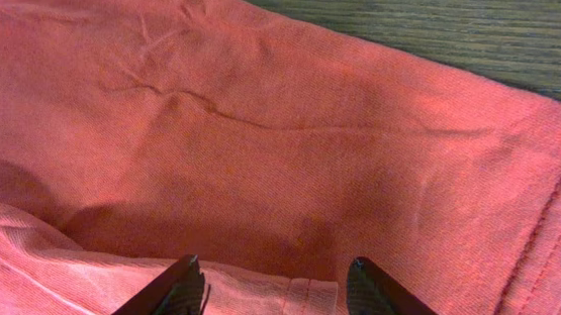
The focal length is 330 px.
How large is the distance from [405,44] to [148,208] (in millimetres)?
118

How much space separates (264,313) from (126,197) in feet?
0.236

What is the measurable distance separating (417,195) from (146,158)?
10.5 cm

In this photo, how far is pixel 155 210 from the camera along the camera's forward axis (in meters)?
0.130

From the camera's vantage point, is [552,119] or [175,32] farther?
[175,32]

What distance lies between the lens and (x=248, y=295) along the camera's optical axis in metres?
0.112

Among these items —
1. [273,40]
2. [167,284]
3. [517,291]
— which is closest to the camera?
[167,284]

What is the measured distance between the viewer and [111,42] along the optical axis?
0.143 m

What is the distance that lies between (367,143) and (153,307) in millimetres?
86

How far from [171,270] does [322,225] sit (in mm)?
56

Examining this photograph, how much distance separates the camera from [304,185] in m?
0.121

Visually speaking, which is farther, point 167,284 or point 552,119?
point 552,119

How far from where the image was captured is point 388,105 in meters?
0.119

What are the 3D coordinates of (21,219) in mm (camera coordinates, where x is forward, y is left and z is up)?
(134, 108, -26)

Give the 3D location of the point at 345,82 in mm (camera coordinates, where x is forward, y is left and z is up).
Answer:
(123, -24, 28)

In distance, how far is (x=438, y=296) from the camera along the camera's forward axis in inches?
4.25

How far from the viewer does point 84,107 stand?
142 mm

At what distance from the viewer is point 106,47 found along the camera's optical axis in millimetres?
143

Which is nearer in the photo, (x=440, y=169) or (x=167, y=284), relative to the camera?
(x=167, y=284)

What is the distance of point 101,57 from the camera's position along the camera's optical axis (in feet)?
0.470

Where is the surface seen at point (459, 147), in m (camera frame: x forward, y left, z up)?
(0.113, -0.061, 0.003)

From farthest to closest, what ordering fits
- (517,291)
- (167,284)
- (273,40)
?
(273,40) > (517,291) > (167,284)

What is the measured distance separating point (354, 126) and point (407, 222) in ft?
0.125
